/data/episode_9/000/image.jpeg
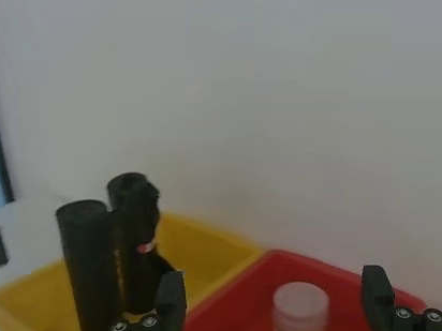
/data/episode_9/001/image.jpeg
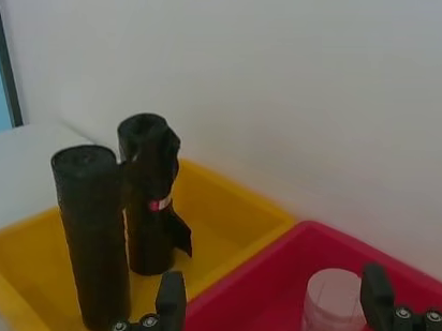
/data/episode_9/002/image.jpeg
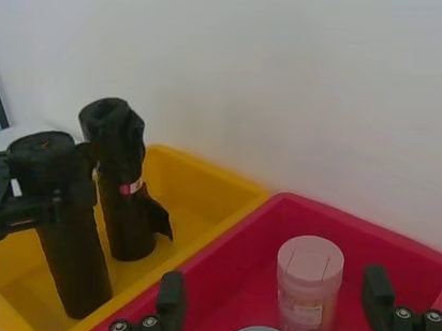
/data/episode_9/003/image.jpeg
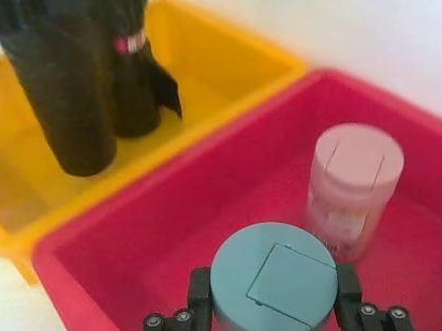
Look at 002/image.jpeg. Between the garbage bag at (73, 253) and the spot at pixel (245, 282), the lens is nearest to the garbage bag at (73, 253).
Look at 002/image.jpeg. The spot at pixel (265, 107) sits 40.3 centimeters from the camera.
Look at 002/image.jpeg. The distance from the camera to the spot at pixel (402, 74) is 30.0 centimeters.
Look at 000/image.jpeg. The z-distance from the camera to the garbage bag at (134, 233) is 43.9 centimeters.
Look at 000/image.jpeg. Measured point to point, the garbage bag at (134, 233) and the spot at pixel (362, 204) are 23.3 centimeters apart.
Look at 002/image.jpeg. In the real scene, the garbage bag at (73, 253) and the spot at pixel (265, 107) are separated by 21.1 centimeters, point to point.
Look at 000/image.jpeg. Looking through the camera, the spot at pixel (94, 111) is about 64.7 centimeters away.
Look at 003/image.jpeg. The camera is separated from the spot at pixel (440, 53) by 26.1 centimeters.
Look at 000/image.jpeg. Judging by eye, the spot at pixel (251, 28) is 43.7 centimeters from the camera.
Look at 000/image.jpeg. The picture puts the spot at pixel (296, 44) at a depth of 40.9 centimeters.
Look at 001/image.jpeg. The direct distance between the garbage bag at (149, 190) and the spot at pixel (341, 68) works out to 19.3 centimeters.
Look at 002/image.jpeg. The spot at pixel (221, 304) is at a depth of 36.5 centimeters.
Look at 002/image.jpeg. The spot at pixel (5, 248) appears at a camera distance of 39.9 centimeters.
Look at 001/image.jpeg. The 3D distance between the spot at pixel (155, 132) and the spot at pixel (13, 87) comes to 57.9 centimeters.
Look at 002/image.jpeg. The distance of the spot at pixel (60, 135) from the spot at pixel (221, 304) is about 19.1 centimeters.
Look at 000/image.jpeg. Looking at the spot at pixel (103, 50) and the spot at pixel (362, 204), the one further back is the spot at pixel (103, 50).
